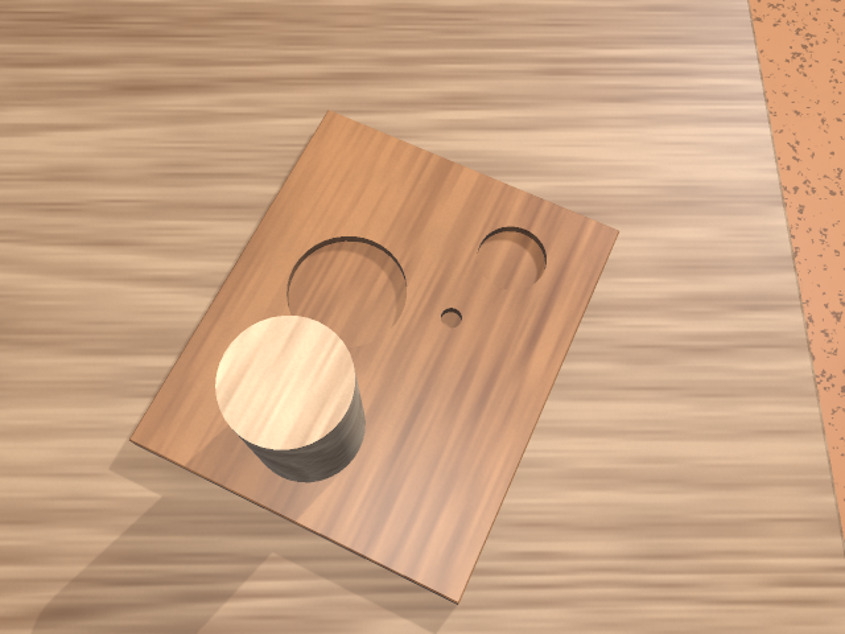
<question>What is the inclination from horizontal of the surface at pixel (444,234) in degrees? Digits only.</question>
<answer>0</answer>
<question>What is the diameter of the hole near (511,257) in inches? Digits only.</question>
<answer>1.0</answer>
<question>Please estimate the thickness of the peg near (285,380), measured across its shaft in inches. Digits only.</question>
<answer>1.5</answer>
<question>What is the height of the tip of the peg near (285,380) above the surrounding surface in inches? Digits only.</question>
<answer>2.1</answer>
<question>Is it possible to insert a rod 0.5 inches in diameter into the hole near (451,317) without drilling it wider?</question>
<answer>No</answer>
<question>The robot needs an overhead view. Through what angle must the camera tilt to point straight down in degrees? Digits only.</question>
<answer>20</answer>
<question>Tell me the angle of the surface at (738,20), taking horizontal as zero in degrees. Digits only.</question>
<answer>0</answer>
